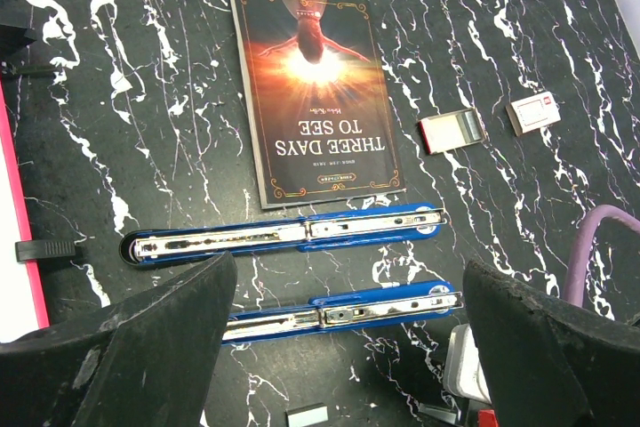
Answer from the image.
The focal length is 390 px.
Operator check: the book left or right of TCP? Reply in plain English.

The side of the gripper that the book is on is the left.

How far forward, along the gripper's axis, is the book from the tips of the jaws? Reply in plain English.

The axial distance from the jaws to the book is 9.6 inches.

